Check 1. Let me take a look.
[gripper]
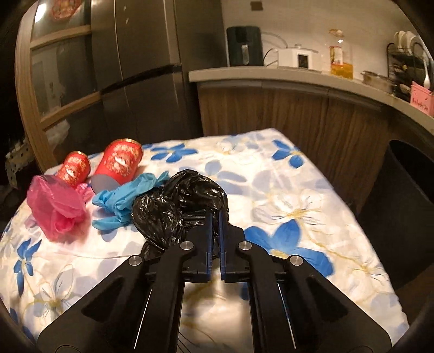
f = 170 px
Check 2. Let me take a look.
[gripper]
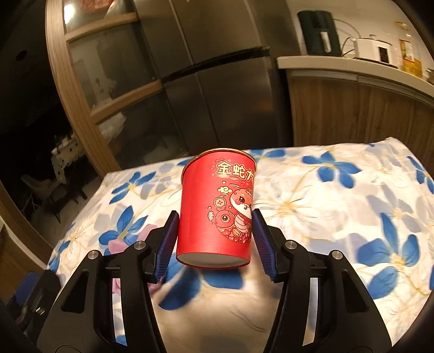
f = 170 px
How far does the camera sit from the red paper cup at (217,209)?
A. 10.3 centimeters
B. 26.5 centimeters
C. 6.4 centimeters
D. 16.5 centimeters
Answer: A
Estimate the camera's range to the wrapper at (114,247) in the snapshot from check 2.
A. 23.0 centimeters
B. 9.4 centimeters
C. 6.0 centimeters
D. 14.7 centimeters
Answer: D
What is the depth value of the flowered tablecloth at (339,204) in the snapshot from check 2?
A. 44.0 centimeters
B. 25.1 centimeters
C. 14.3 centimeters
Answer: C
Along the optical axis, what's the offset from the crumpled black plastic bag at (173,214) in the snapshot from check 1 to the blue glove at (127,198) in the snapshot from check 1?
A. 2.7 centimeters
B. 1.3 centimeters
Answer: A
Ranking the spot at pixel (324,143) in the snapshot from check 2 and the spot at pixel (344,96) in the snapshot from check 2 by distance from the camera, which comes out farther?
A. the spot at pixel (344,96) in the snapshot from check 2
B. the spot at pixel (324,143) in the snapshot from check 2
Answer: B
